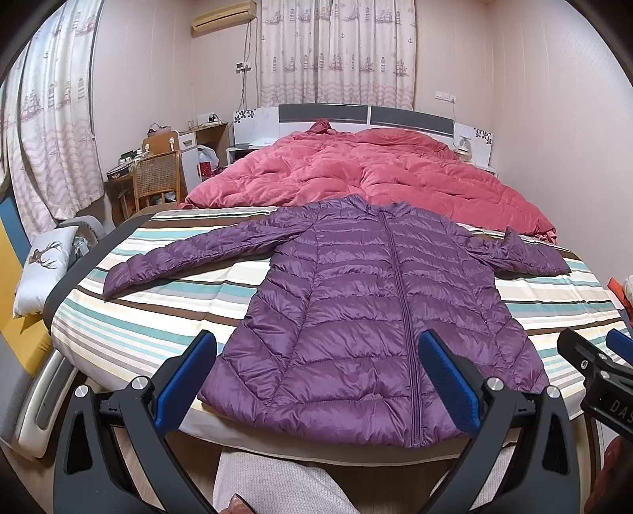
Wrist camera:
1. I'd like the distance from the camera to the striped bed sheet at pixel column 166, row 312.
35.7 cm.
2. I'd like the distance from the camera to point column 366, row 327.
29.5 cm.
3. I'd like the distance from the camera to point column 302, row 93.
212.0 cm.
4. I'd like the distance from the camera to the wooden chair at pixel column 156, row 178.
129.9 cm.
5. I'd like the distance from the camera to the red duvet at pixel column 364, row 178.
97.5 cm.
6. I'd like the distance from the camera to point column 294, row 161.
108.0 cm.
